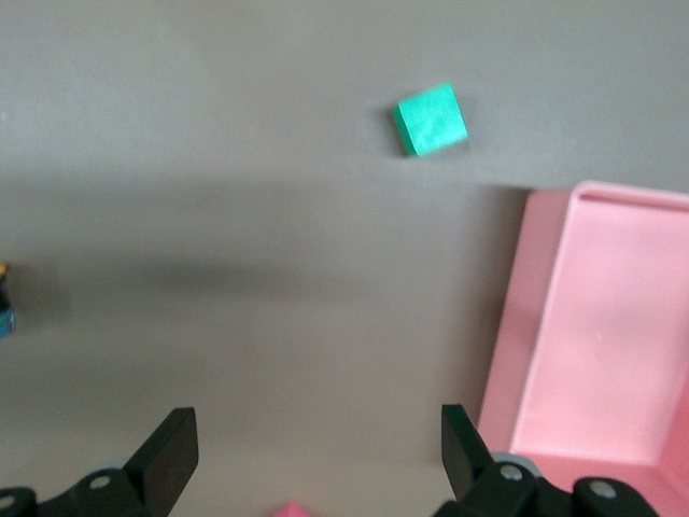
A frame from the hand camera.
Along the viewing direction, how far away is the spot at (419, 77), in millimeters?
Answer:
400 mm
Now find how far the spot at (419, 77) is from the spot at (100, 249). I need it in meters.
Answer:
0.370 m
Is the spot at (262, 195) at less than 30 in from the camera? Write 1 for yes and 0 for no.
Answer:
1
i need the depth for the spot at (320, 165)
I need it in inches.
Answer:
16.5 in
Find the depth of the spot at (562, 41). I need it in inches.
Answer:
15.5 in
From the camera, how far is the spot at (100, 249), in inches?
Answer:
17.1 in
